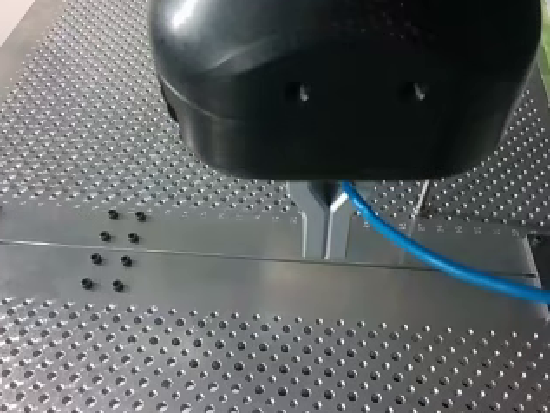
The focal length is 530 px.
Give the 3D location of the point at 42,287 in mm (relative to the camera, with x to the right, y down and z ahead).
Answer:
(-227, 79, 519)

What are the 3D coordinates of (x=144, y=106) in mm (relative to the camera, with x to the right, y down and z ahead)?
(-173, -132, 710)

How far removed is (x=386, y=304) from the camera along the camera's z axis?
1.661 feet

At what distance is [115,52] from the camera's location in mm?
793

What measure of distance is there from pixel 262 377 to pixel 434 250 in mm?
226

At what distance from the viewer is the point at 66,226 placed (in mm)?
571

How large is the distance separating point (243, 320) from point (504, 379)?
0.237m

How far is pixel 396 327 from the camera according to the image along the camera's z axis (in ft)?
1.607

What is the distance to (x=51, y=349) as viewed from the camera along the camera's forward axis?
0.475 metres

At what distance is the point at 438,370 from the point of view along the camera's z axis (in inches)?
18.16

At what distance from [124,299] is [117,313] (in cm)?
1.6

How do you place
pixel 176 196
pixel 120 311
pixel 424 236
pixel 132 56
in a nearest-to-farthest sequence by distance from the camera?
1. pixel 120 311
2. pixel 424 236
3. pixel 176 196
4. pixel 132 56

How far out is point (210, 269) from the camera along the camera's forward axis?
1.748 feet

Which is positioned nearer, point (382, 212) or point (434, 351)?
point (434, 351)

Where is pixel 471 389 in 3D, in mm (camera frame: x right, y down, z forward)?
(169, 158, 450)

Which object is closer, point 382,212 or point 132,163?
point 382,212

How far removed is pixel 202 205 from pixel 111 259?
113 mm

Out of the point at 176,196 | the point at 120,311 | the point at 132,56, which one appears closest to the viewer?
the point at 120,311

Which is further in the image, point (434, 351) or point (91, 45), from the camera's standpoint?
point (91, 45)

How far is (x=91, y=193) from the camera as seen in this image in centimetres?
60.4

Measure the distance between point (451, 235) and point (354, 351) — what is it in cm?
17.9

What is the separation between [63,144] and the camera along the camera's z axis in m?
0.658

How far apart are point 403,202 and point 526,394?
0.235 meters
